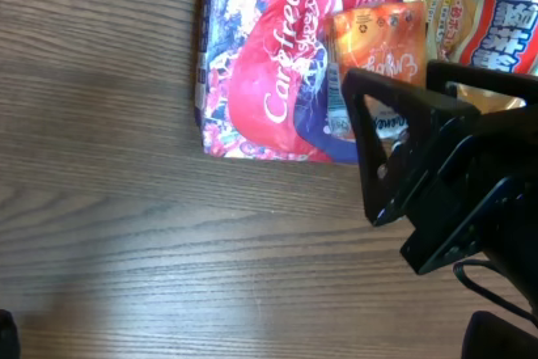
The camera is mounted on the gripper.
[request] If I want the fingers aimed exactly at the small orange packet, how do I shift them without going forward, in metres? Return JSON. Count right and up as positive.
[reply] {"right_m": 0.08, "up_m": 0.04}
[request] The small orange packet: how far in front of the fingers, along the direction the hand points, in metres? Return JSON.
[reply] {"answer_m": 0.18}
